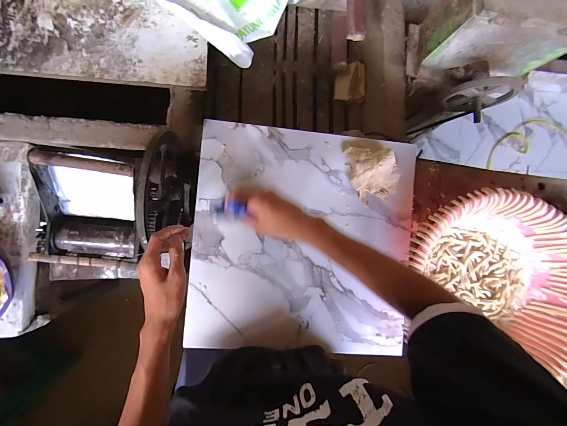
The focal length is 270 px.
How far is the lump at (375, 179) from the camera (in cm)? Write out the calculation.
Edges: (367, 148), (367, 205)
Physical size ~ 13.0 cm
Size in pixels = 205 - 148 = 57 px
Depth = focal length * physical size / size in pixels = 270 * 13.0 / 57 = 61.6 cm
